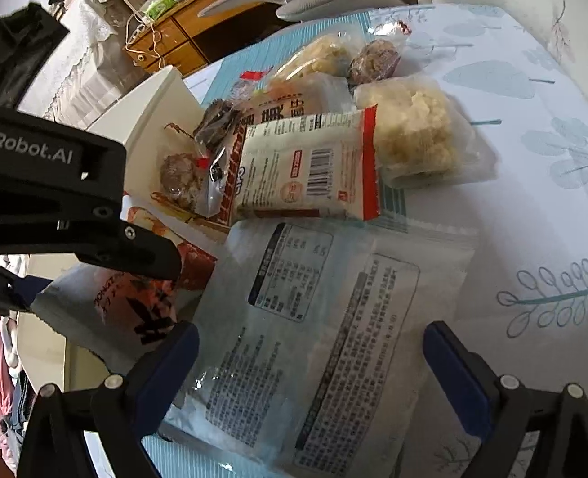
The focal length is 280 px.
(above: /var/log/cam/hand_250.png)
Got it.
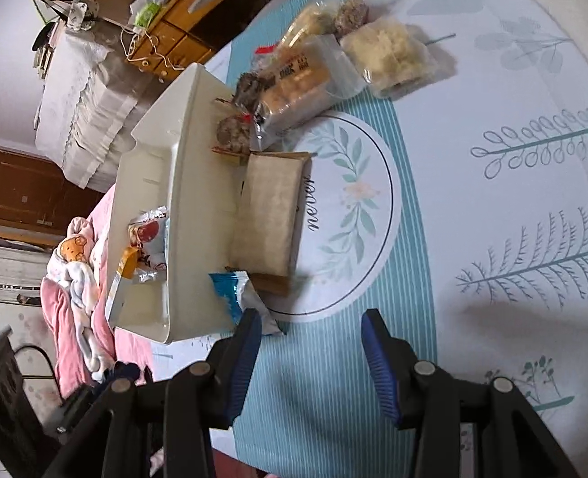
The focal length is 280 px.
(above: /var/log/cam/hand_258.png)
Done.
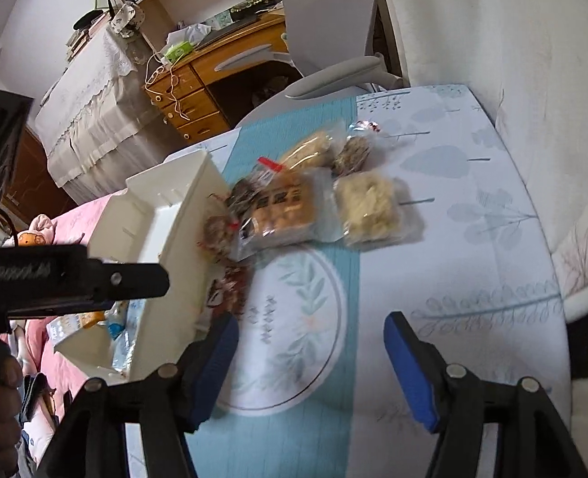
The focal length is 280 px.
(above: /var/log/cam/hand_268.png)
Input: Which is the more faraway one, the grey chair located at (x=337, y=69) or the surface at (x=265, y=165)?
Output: grey chair located at (x=337, y=69)
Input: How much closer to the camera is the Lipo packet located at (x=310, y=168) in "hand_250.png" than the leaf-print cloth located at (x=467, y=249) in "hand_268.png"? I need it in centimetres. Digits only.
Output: 8.4
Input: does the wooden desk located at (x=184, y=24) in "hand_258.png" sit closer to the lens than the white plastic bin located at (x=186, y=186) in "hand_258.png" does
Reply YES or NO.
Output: NO
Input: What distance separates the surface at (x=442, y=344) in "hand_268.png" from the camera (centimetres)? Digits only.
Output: 20.0
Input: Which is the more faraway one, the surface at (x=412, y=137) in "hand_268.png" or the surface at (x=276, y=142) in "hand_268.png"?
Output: surface at (x=276, y=142) in "hand_268.png"
